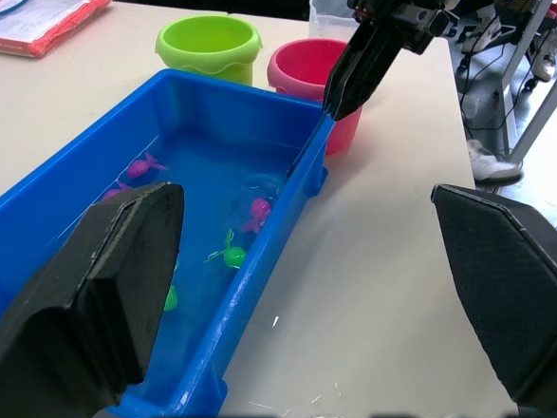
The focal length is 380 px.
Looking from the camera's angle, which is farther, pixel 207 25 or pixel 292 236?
pixel 207 25

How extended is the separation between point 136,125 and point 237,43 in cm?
18.4

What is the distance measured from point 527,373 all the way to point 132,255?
0.07 m

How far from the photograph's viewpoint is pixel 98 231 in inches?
2.58

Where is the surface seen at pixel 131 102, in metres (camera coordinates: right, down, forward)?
(-0.136, -0.099, 0.348)

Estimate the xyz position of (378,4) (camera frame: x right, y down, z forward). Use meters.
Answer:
(0.065, -0.134, 0.243)

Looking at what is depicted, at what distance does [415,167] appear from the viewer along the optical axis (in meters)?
0.42

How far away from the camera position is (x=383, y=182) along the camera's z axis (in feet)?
1.31

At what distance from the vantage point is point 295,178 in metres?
0.28

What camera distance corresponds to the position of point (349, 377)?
10.12 inches

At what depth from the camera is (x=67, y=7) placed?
0.68 metres

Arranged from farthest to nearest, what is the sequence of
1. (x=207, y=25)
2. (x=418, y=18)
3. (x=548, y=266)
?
(x=207, y=25), (x=418, y=18), (x=548, y=266)

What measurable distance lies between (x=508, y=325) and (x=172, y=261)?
0.07 metres

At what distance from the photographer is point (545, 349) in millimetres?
61

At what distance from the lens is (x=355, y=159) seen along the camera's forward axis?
1.387 feet

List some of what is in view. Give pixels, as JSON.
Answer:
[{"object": "clear cup", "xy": [329, 10]}]

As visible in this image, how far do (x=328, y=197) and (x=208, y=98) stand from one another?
0.16m

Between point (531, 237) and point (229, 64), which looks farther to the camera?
point (229, 64)
